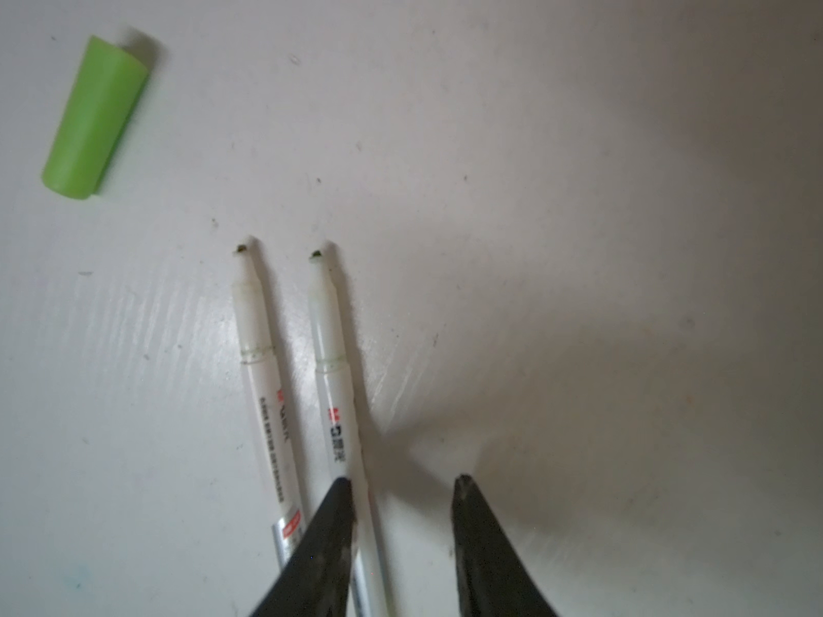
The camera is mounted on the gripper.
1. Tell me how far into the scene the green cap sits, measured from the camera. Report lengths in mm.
The green cap sits 92 mm from the camera.
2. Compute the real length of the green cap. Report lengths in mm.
The maximum extent of the green cap is roughly 42 mm.
